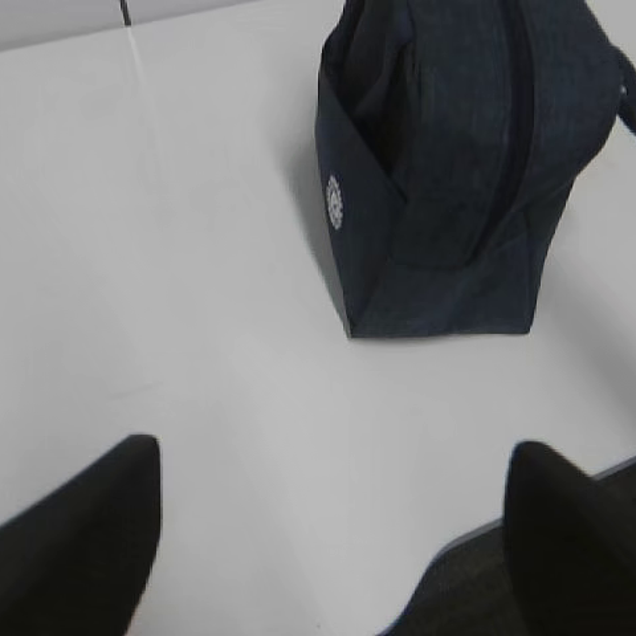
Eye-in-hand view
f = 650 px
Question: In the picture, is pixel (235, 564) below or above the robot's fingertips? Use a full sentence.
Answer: Pixel (235, 564) appears below the robot's fingertips in the picture.

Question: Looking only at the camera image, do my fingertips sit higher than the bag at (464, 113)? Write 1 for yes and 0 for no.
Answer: 0.

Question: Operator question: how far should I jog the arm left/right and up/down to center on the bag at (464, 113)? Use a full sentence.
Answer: The in-plane displacement between the gripper axis and the bag at (464, 113) amounts to 63 millimetres to the right and 45 millimetres up.

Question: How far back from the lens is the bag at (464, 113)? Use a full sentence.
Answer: Relative to the camera, the bag at (464, 113) sits at a depth of 308 millimetres.

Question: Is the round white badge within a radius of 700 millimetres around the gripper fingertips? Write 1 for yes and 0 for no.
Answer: 1

